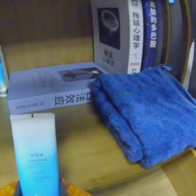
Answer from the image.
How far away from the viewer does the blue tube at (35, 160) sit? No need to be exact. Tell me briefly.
11 cm from the camera.
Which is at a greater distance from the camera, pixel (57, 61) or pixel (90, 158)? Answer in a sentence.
Pixel (57, 61) lies farther out.
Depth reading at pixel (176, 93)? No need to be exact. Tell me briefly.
27 cm, roughly.
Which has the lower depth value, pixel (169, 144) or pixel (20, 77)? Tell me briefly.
pixel (169, 144)
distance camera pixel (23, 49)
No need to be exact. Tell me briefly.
Estimated at 37 cm.
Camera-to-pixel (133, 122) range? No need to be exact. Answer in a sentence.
It's roughly 20 cm from the lens.
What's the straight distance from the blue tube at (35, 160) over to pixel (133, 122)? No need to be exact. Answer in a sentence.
It's about 13 cm.
